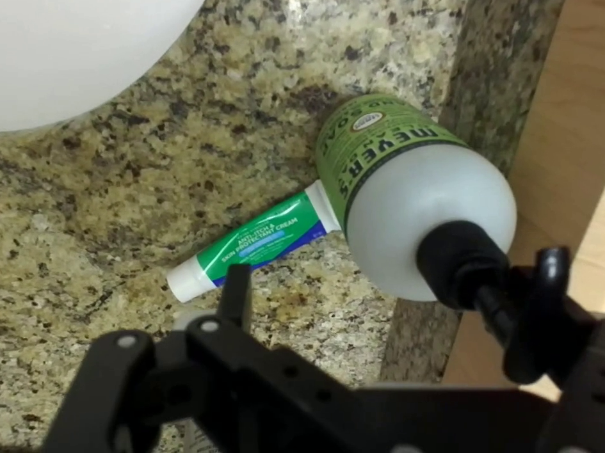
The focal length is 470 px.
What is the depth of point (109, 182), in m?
0.277
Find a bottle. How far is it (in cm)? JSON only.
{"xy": [409, 183], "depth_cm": 17.1}
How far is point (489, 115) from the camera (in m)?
0.233
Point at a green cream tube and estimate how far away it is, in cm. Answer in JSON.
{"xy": [301, 220], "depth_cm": 29.3}
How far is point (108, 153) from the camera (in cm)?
27.0
